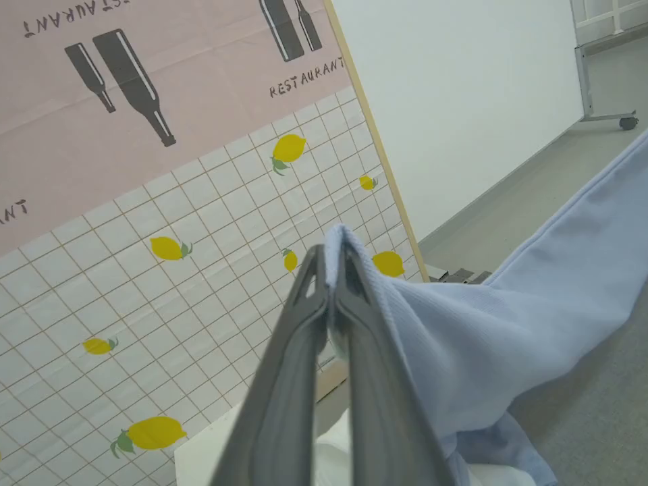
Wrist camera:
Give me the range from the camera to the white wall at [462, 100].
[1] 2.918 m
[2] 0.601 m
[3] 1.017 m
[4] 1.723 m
[3]

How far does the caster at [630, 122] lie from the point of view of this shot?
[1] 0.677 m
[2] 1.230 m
[2]

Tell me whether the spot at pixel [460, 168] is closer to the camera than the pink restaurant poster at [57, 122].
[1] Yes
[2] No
[2]

